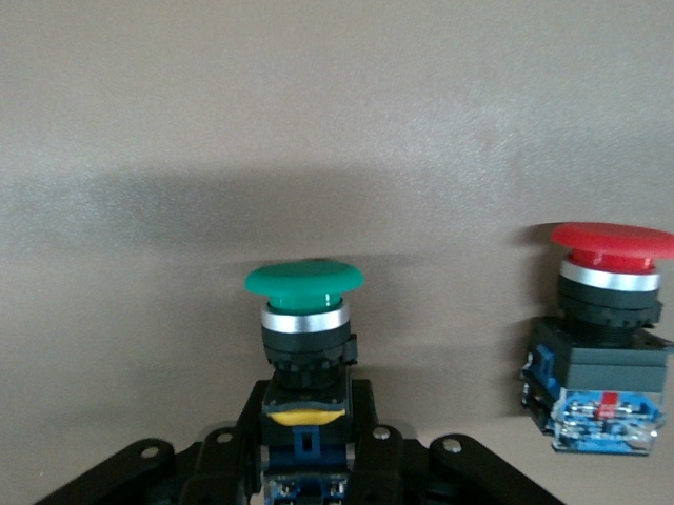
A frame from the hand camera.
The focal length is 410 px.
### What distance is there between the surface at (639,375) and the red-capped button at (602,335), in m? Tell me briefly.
0.018 m or so.

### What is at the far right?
a red mushroom-head push button

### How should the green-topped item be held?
Grip it firmly by its dark body, without pressing down on the green cap.

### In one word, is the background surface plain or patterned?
Plain

